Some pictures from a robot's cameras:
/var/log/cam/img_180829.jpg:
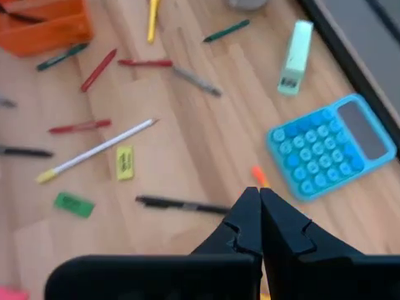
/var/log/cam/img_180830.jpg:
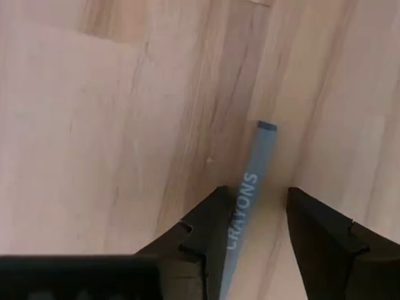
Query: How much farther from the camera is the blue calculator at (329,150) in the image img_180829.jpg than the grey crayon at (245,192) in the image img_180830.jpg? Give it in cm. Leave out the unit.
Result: 26.8
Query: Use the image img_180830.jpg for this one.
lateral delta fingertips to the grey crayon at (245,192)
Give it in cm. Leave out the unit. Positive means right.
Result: -0.6
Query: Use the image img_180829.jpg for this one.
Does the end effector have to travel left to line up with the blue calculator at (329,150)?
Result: no
